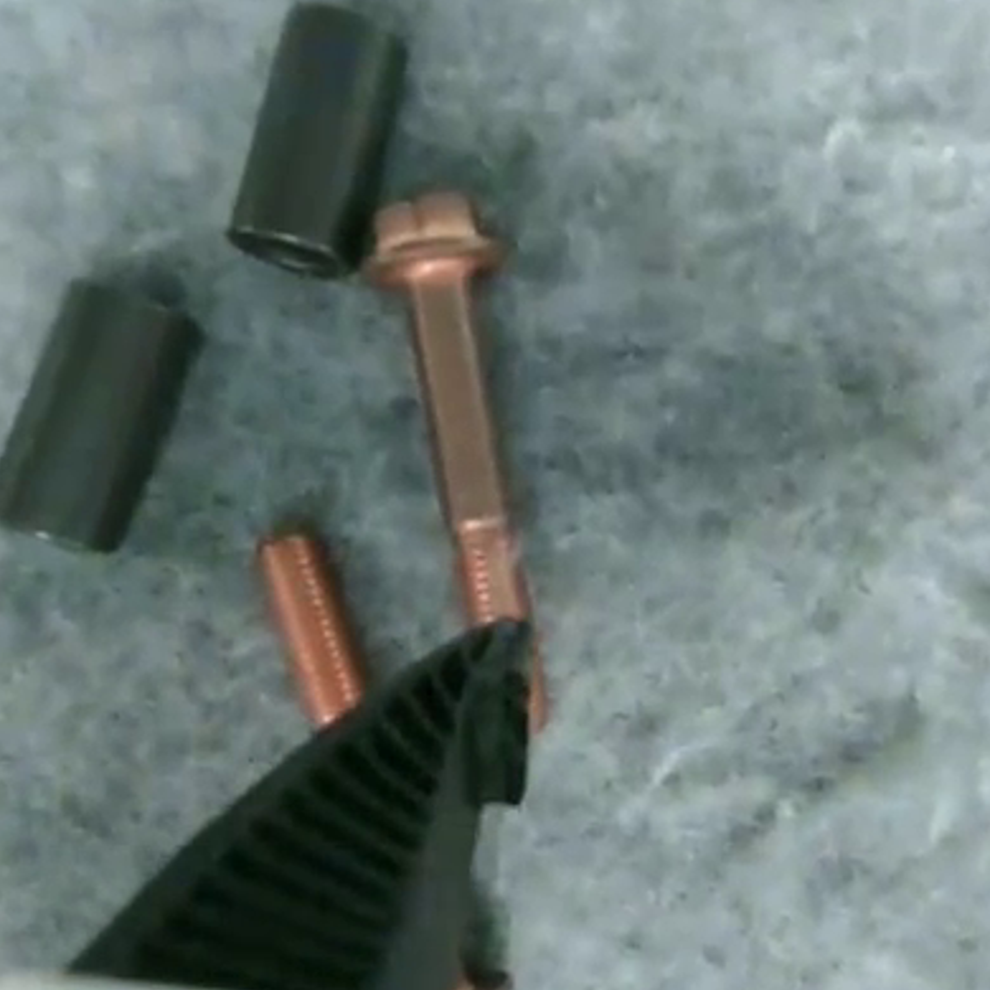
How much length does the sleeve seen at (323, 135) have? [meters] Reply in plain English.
I'd guess 0.037 metres.
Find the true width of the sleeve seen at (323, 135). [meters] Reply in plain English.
0.018 metres or so.
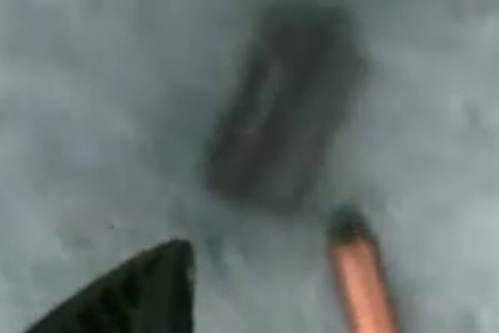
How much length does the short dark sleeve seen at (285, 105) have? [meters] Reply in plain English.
I'd guess 0.041 metres.
